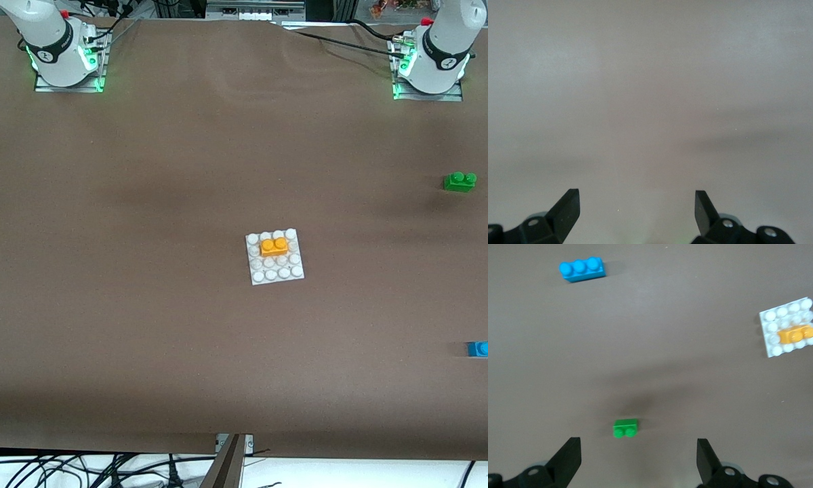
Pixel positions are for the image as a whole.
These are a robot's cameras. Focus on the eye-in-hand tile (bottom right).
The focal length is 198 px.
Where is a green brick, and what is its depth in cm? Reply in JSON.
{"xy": [626, 427], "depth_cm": 53.5}
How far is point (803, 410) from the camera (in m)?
0.583
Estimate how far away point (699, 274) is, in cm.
49.7
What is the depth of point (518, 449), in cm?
57.9
